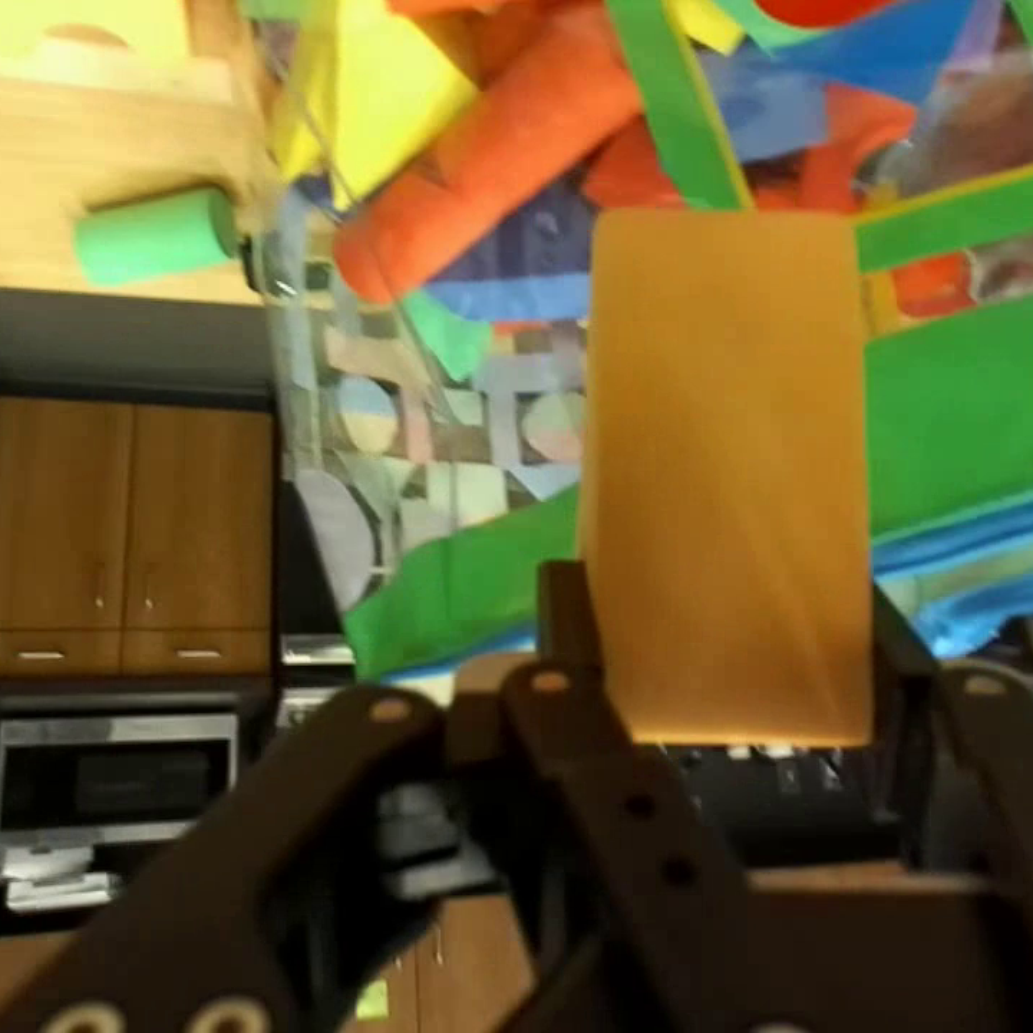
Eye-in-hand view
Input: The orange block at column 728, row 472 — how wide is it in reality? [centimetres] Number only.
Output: 4.0
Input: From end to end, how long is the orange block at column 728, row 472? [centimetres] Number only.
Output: 7.6
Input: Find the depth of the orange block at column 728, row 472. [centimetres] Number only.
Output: 14.7
